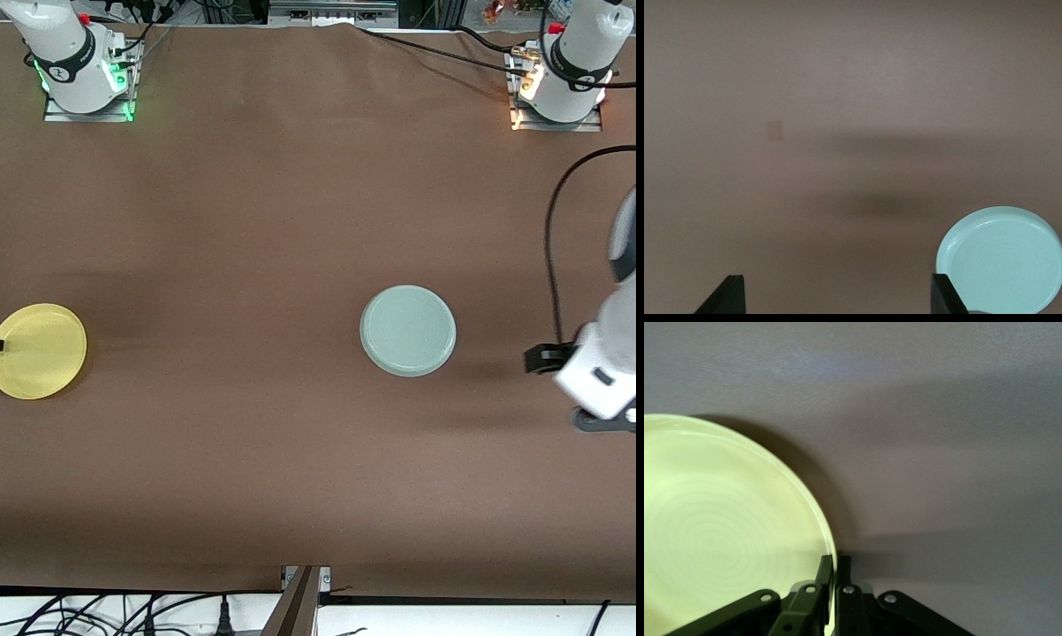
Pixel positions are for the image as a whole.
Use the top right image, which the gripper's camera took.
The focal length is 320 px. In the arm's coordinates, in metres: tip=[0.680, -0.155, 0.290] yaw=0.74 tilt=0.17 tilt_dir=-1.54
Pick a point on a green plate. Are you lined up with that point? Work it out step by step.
Green plate: at (1000, 262)
Going straight down, the gripper lands at: (872, 161)
Error right in the picture ≈ 0.174 m
Error up in the picture ≈ -0.132 m
Picture right, in the arm's axes = (cos(yaw), sin(yaw)) = (cos(0.74), sin(0.74)) = (0.738, 0.674)
Picture up, in the arm's axes = (-sin(yaw), cos(yaw)) = (-0.674, 0.738)
Move = error right · picture right + error up · picture up = 0.174 · (0.738, 0.674) + (-0.132) · (-0.674, 0.738) = (0.217, 0.020) m
New position = tip + move = (0.680, -0.155) + (0.217, 0.020) = (0.897, -0.135) m
Length of the move = √(0.217² + 0.020²) = 0.218 m
Lined up (within 0.02 m)? 0.218 ≥ 0.02, so no
